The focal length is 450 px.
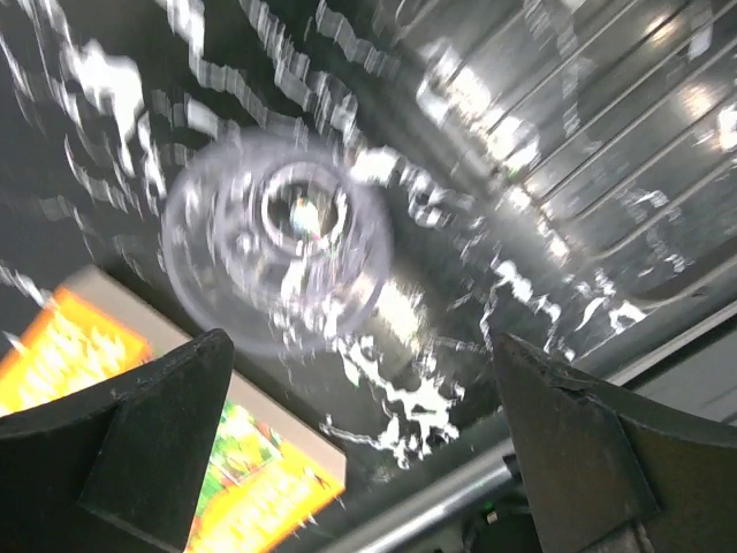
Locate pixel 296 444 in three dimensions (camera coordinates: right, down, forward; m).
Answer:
(-0.045, 0.101, 0.277)

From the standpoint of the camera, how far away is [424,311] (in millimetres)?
272

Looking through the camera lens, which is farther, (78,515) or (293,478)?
(293,478)

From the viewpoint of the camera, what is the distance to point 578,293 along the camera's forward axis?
270 mm

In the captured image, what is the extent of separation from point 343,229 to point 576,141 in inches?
5.31

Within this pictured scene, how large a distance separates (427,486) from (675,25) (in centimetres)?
31.2

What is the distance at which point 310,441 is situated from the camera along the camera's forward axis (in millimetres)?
288

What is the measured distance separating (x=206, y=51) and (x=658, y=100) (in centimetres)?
23.4

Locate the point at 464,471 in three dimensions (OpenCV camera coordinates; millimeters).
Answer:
(69, 139, 324)

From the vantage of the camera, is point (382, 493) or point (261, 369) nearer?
point (261, 369)

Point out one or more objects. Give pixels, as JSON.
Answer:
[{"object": "clear tumbler", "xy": [276, 248]}]

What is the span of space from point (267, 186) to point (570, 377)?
0.190 m

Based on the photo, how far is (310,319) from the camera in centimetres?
27.2

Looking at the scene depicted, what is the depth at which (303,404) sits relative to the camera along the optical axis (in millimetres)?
292

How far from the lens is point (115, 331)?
0.793ft

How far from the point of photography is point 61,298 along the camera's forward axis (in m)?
0.233

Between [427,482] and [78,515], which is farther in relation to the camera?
[427,482]

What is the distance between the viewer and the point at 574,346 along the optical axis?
0.282 metres
